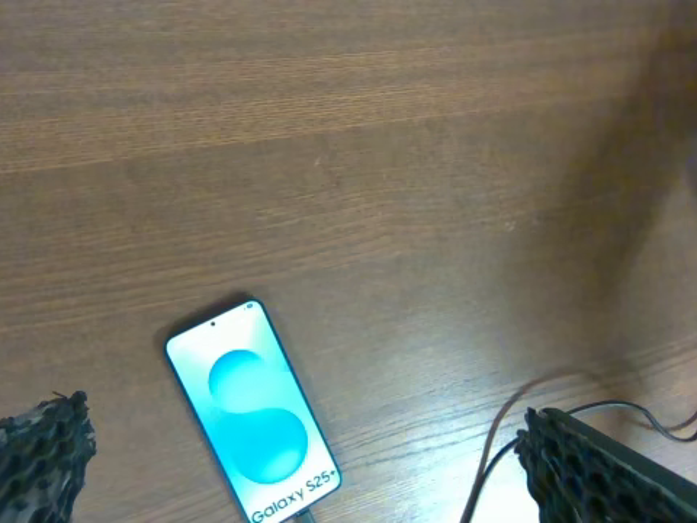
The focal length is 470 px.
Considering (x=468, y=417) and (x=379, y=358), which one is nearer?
(x=379, y=358)

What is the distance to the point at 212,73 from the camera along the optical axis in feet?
1.115

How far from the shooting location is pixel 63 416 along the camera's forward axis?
0.284ft

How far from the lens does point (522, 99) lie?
1.435 feet

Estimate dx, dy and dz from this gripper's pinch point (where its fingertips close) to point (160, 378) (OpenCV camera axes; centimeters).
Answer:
(-12.3, 4.7, 22.3)

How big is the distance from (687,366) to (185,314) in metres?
0.493

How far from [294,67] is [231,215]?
126 mm

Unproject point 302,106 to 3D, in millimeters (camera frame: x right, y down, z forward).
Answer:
(-36, -120, 363)

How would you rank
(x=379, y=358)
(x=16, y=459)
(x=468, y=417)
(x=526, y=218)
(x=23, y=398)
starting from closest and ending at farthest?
(x=16, y=459)
(x=23, y=398)
(x=379, y=358)
(x=468, y=417)
(x=526, y=218)

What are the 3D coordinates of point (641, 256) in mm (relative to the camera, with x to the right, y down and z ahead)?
(286, -5, 481)

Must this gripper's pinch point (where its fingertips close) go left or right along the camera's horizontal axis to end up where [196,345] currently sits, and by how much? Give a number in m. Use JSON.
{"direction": "left", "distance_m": 0.097}

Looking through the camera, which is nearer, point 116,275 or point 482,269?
point 116,275

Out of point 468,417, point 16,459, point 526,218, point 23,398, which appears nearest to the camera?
point 16,459

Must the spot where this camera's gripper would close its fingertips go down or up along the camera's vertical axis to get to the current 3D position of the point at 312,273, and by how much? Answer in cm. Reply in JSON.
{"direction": "up", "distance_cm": 2.4}

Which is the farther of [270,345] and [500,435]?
[500,435]

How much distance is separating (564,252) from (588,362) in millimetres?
106

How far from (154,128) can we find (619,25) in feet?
1.501

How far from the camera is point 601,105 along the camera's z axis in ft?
1.547

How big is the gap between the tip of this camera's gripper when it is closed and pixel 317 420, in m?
0.273

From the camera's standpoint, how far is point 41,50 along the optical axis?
30.0 centimetres

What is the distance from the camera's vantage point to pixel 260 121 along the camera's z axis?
1.151 feet

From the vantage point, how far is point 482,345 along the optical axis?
412mm

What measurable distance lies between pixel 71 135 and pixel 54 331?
0.132m

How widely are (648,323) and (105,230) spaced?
49.6 cm

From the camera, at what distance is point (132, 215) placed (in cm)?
31.6

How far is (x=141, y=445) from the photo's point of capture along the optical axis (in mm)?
312

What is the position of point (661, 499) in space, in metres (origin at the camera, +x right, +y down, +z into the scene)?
(0.041, 0.031, 0.065)
